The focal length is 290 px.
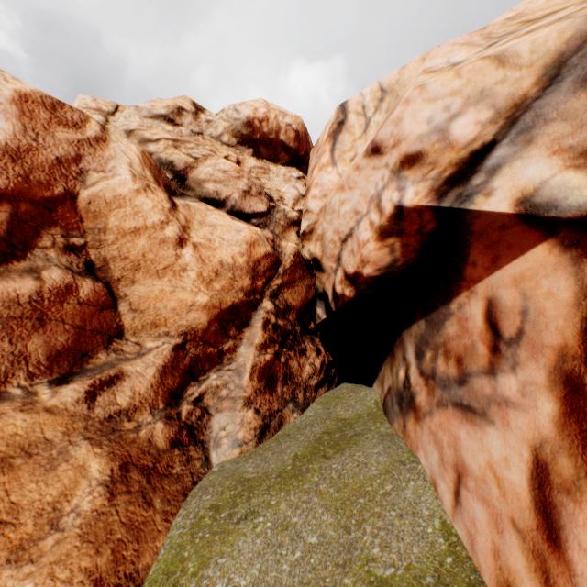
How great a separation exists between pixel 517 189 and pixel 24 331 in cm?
740

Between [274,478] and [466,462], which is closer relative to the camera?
[466,462]

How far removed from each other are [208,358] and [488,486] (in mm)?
5686

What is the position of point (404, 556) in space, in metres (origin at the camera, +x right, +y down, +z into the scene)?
(1.49, 3.50, 3.91)

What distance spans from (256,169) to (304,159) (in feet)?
9.92

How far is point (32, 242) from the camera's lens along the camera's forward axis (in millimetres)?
5168

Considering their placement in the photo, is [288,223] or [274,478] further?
[288,223]

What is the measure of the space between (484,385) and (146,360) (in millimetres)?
6113

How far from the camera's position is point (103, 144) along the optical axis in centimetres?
566

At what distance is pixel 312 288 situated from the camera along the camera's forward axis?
8.92m

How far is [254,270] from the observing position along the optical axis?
710 centimetres

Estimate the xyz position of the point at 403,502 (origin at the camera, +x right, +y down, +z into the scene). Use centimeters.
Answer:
(174, 330, 465)

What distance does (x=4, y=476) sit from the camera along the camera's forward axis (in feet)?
13.2

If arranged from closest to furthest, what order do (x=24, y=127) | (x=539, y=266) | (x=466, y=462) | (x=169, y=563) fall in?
(x=539, y=266), (x=466, y=462), (x=169, y=563), (x=24, y=127)

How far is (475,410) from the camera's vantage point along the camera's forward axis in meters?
3.94

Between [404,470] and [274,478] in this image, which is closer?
[404,470]

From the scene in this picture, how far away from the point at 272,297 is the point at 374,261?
2.95 meters

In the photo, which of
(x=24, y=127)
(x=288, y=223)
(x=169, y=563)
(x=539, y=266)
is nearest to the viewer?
(x=539, y=266)

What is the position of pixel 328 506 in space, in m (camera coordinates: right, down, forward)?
(0.59, 3.56, 4.89)

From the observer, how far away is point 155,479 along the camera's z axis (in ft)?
18.5

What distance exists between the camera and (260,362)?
758 centimetres

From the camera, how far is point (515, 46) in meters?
3.59

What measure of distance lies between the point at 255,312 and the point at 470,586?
5.75 metres
